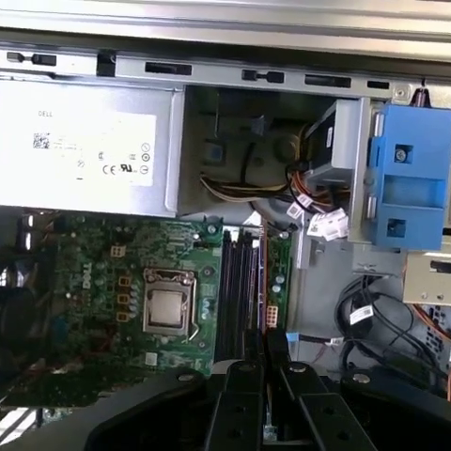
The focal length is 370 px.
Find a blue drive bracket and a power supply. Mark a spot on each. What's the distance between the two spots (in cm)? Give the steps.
Blue drive bracket: at (408, 174), depth ≈ 21.3 cm
Power supply: at (74, 145), depth ≈ 22.5 cm
Offset across the image ≈ 19.8 cm
Depth offset = 22.5 − 21.3 = 1.2 cm
Straight-line distance = √(offset across the image² + depth offset²) = √(19.8² + 1.2²) = 19.8 cm
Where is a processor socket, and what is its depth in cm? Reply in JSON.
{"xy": [163, 305], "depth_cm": 37.1}
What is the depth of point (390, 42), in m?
0.207
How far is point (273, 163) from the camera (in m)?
0.376
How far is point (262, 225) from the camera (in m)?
0.371
